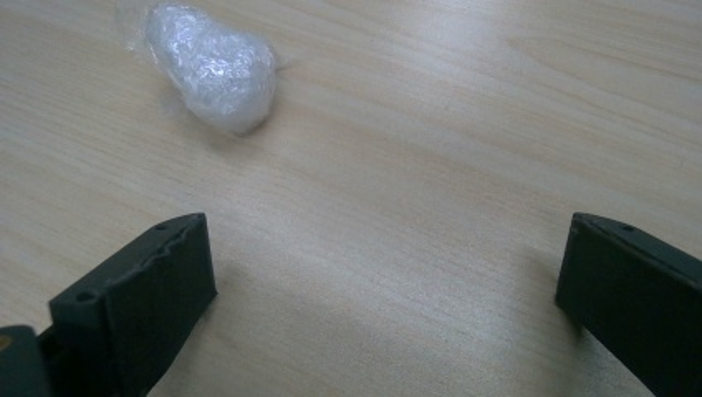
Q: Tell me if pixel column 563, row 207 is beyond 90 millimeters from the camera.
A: Yes
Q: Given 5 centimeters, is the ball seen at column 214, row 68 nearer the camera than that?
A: No
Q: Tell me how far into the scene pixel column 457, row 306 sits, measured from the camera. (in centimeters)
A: Around 10.0 centimeters.
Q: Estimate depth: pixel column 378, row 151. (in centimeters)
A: Somewhere near 12.2 centimeters.
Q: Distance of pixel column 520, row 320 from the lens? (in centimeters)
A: Pixel column 520, row 320 sits about 9.8 centimeters away.
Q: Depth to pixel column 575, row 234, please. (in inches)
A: It's about 3.1 inches away.
